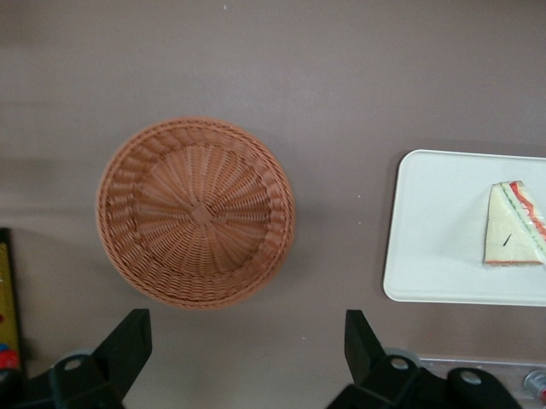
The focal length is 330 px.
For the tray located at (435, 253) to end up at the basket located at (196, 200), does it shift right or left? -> left
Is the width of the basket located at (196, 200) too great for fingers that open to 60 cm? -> No.
